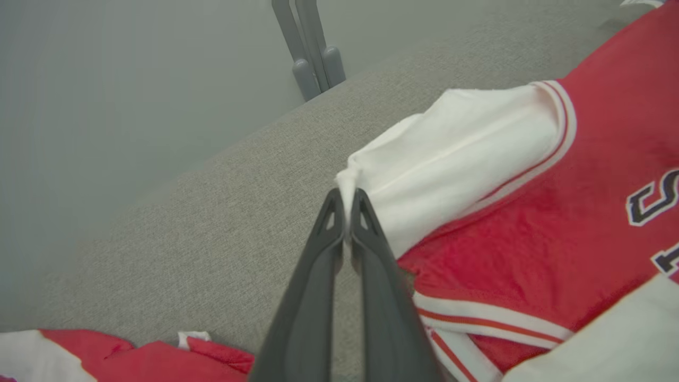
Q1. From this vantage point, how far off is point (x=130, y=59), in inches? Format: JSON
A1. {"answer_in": 15.6}

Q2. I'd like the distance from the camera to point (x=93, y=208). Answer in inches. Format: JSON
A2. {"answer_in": 20.5}

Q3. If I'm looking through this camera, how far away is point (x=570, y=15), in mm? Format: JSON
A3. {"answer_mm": 279}

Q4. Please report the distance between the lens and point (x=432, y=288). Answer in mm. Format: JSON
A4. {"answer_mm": 153}

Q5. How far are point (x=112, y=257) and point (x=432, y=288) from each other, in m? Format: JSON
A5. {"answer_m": 0.271}

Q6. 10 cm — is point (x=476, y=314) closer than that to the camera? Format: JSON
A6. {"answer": false}

